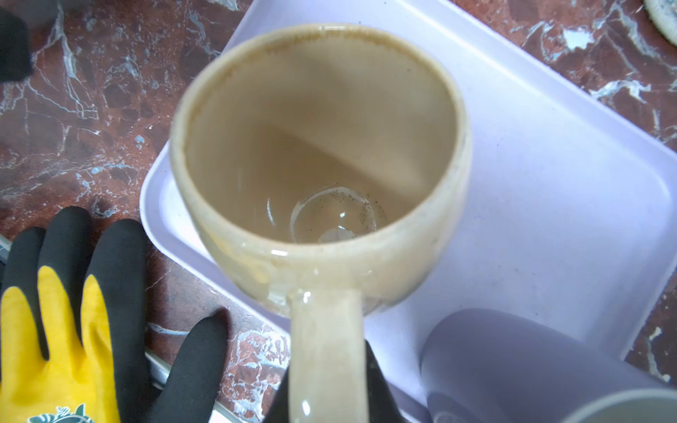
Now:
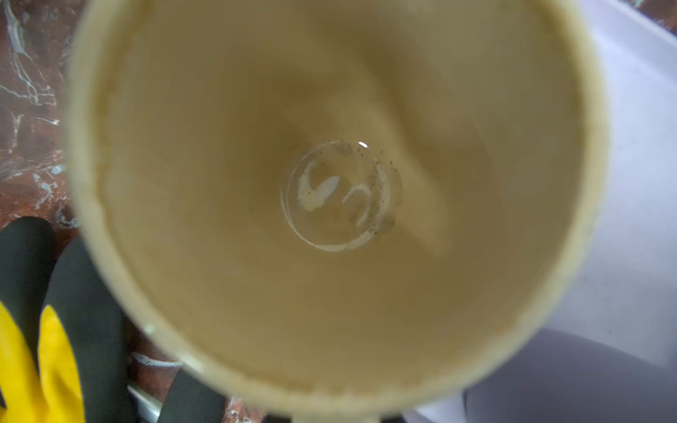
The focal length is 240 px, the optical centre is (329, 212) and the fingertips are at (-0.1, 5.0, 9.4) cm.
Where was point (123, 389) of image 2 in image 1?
[141, 351]
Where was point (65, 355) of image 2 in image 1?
[101, 315]
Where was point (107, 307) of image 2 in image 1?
[134, 280]
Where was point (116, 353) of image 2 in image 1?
[139, 317]
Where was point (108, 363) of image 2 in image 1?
[132, 325]
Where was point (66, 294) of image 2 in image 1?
[104, 266]
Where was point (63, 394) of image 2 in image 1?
[98, 345]
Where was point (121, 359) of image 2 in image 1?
[142, 324]
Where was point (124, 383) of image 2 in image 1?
[142, 346]
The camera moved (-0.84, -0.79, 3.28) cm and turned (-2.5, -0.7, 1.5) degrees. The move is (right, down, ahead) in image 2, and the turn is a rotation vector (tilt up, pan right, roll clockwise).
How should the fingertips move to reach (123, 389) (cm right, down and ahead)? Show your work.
Match in image 1: (141, 351)
Lens distortion: small
Without the rotation = (141, 351) rotated by (2.5, 0.7, -1.5) degrees = (154, 341)
Parallax in y = 341 − 389 = -48 px
Pixels from centre = 341 − 212 = 129 px
Depth = (focal length × move down − pixels from centre × move ahead) ÷ parallax = (240 × (-0.79) − 129 × 3.28) ÷ (-48) = (-189.6 − 423.12) ÷ (-48) = -612.72 ÷ (-48) = 12.8 cm
Right of the camera ≈ -11.0 cm
Down from the camera ≈ 8.9 cm
Offset = (right, down, depth) − fingertips = (-11.0, 8.9, 12.8) − (-0.1, 5.0, 9.4) = (-10.9, 3.9, 3.4) cm
Would closing now pinch that exact spot? no
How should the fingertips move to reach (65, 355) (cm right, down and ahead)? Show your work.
Match in image 1: (101, 315)
Lens distortion: small
Without the rotation = (101, 315) rotated by (2.5, 0.7, -1.5) degrees = (113, 307)
Parallax in x = 113 − 65 = 48 px
Pixels from centre = 113 − 329 = -216 px
Depth = (focal length × move right − pixels from centre × move ahead) ÷ parallax = (240 × (-0.84) − (-216) × 3.28) ÷ 48 = (-201.6 − (-708.48)) ÷ 48 = 506.88 ÷ 48 = 10.6 cm
Right of the camera ≈ -11.7 cm
Down from the camera ≈ 6.0 cm
Offset = (right, down, depth) − fingertips = (-11.7, 6.0, 10.6) − (-0.1, 5.0, 9.4) = (-11.6, 1.0, 1.2) cm
Would closing now pinch that exact spot? no
